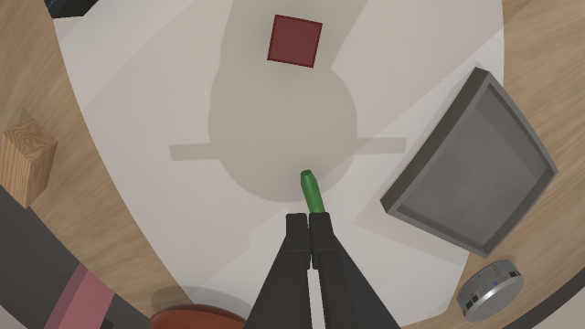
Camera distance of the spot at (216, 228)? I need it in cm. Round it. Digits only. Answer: 18
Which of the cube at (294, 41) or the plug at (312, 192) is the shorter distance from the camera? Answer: cube
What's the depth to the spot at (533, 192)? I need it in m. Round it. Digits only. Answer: 0.18
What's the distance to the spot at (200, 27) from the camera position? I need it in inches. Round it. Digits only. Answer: 5
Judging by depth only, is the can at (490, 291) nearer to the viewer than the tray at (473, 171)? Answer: no
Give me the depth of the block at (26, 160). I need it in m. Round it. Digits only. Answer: 0.12
